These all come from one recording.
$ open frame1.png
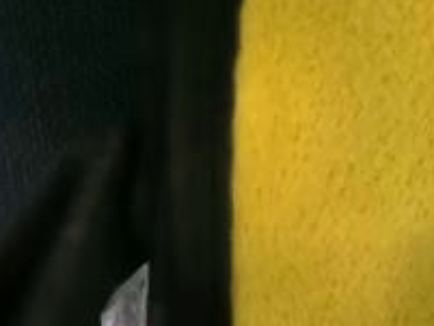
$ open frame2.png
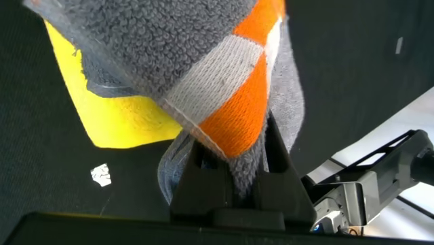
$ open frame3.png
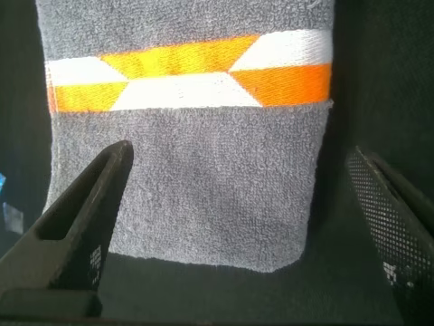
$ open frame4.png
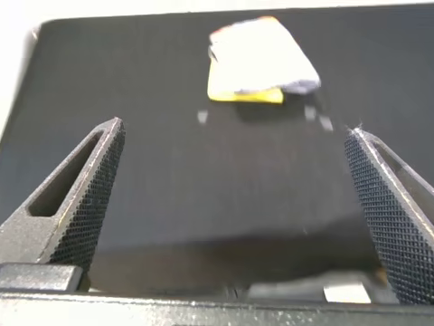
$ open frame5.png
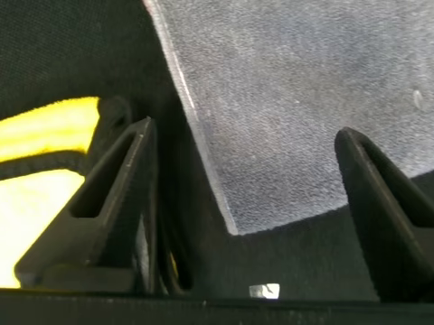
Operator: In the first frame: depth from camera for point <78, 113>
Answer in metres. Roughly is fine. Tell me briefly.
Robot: Around 0.12 meters.
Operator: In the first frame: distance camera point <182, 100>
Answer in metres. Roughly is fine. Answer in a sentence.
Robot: Point <182, 100> sits about 0.12 meters away.
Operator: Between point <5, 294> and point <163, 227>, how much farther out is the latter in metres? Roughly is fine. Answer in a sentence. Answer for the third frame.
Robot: It's 0.10 meters deeper.
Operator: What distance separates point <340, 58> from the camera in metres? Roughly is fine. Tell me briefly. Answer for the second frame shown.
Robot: About 0.36 meters from the camera.
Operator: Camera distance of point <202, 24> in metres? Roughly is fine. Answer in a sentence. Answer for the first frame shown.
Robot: The depth is 0.12 meters.
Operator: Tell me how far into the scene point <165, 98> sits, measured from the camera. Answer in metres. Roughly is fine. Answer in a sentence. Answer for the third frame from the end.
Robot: The camera is 0.16 meters from point <165, 98>.
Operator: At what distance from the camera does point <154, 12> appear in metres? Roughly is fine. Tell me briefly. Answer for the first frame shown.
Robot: Roughly 0.12 meters from the viewpoint.
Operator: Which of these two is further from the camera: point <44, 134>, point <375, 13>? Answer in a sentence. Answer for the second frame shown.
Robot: Point <375, 13> is deeper.
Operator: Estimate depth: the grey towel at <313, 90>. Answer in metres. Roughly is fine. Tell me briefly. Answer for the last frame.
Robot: Approximately 0.17 meters.
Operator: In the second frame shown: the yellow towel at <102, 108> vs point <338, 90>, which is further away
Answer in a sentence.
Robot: I think point <338, 90>.
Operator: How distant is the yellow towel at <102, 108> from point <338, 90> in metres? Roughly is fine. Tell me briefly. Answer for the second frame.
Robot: About 0.38 meters apart.
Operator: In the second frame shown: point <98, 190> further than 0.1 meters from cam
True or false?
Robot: true
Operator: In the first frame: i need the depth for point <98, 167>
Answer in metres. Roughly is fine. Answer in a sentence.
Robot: Point <98, 167> sits about 0.11 meters away.
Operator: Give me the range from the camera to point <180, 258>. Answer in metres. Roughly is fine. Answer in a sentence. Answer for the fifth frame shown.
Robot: It's roughly 0.19 meters from the lens.
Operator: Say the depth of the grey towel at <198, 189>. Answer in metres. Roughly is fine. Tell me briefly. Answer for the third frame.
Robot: 0.16 meters, roughly.
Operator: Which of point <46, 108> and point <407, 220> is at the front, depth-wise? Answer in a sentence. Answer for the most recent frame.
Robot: Point <407, 220> is in front.
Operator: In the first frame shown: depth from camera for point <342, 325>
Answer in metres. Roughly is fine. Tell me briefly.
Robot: Roughly 0.13 meters from the viewpoint.
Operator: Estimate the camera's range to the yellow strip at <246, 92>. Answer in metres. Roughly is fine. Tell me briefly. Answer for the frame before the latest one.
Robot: Estimated at 0.56 meters.
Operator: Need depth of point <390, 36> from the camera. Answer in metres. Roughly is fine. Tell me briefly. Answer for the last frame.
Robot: Looks like 0.16 meters.
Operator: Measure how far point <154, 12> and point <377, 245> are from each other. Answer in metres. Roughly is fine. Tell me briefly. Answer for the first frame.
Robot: 0.06 meters
